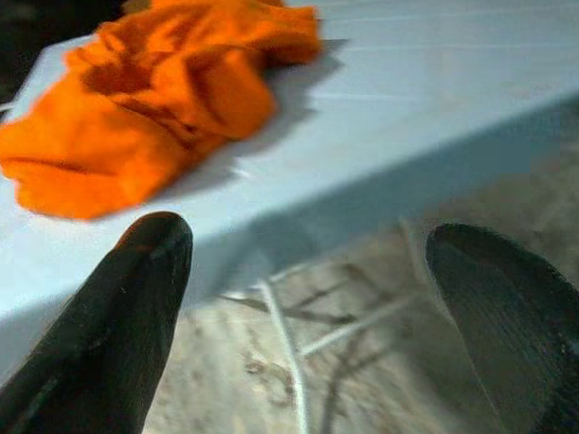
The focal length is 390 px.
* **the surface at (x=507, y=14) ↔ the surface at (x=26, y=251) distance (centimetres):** 41.9
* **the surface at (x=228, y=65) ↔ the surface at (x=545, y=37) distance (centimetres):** 24.9
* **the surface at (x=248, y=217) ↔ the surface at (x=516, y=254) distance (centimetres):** 12.2
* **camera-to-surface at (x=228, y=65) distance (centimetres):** 21.5
